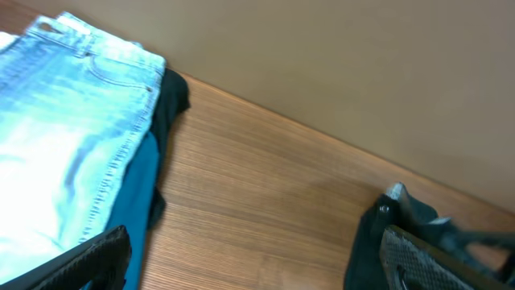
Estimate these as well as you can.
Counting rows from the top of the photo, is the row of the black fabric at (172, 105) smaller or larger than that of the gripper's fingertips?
Smaller

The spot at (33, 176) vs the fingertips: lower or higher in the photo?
Higher

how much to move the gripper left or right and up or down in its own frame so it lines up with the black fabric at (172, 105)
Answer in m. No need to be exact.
Left: 0.14 metres; down: 0.06 metres

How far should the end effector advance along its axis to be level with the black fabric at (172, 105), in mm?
351 millimetres

